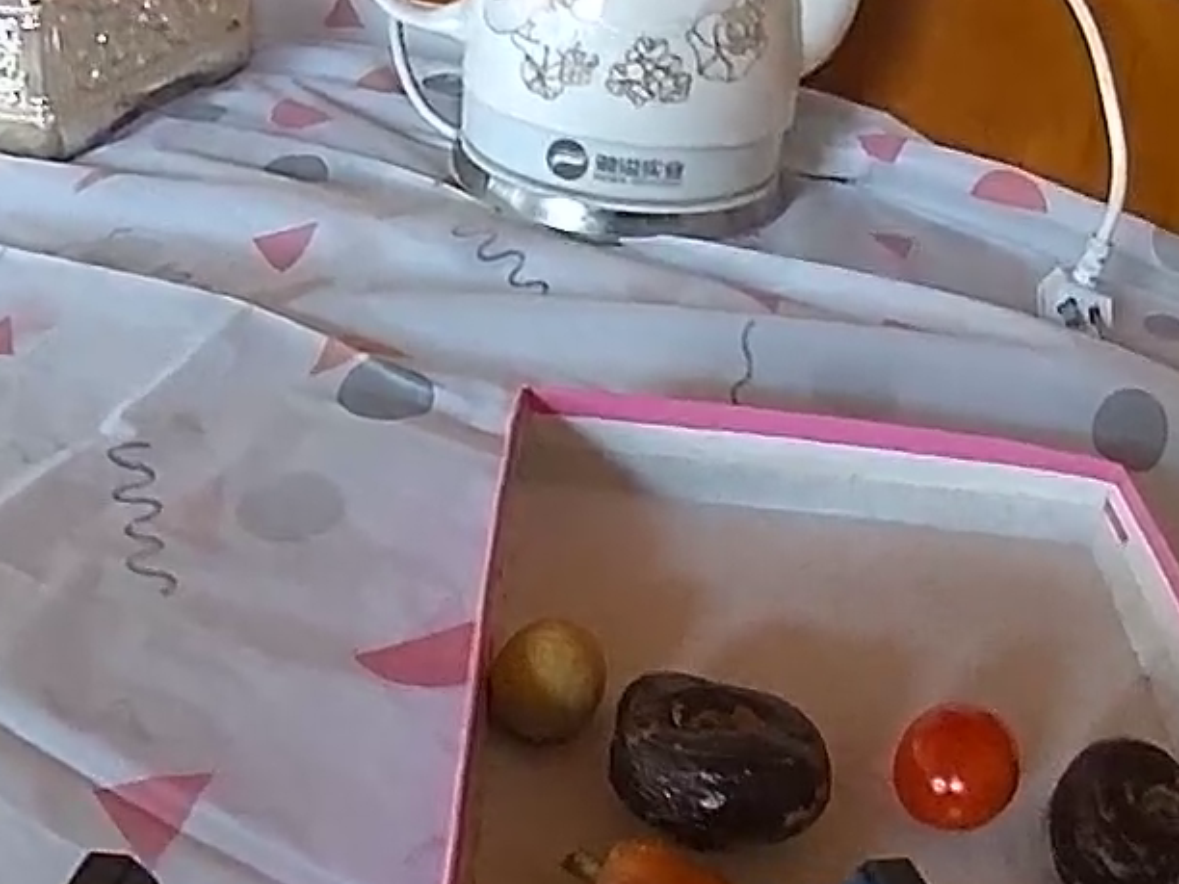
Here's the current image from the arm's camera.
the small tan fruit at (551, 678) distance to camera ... 25 cm.
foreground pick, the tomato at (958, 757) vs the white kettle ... The tomato.
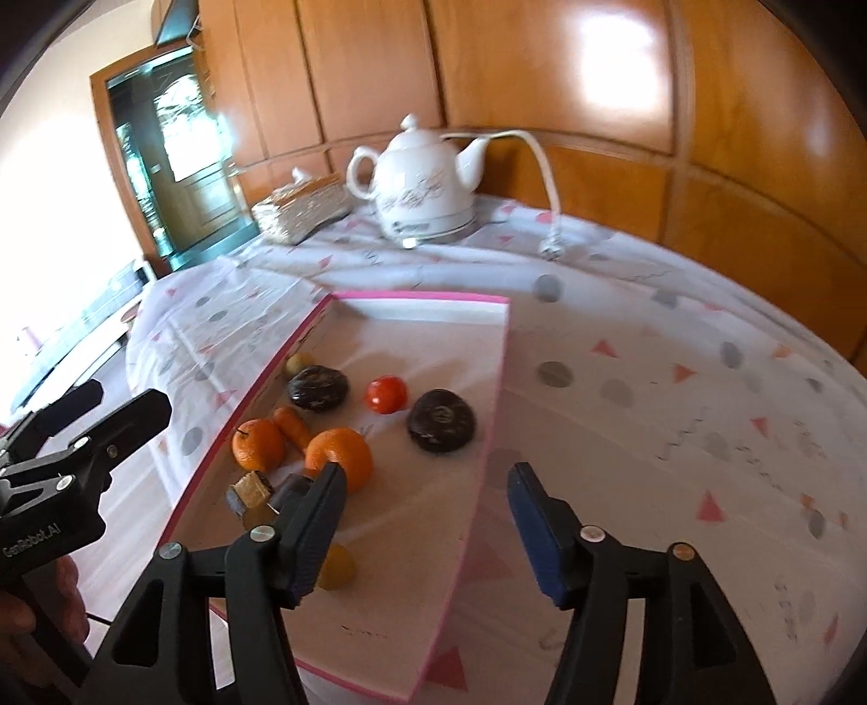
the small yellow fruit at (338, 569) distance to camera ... 15 cm.
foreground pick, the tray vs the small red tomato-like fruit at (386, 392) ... The tray.
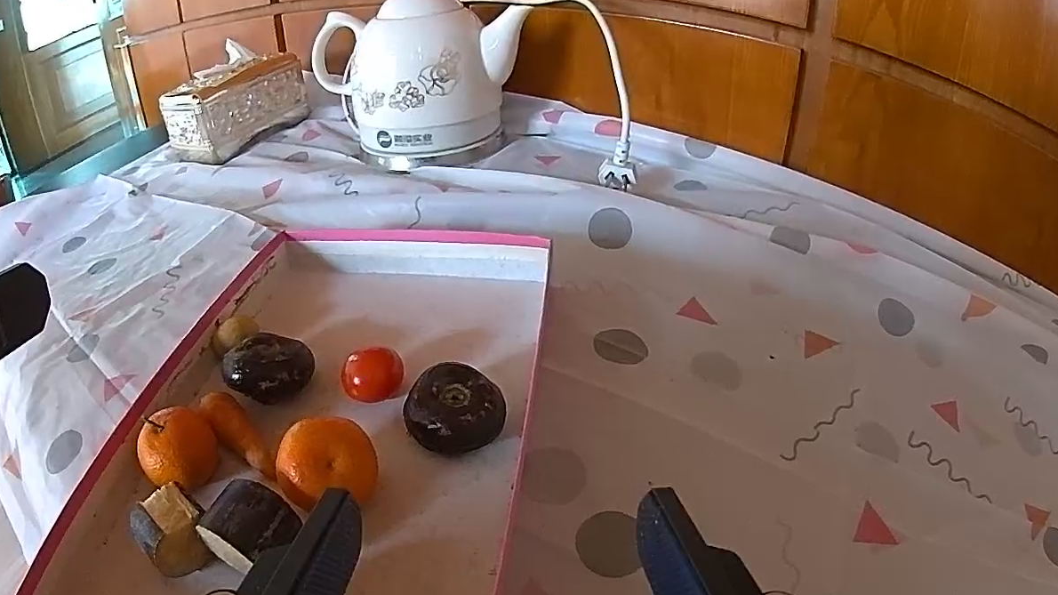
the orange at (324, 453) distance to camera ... 20 cm.
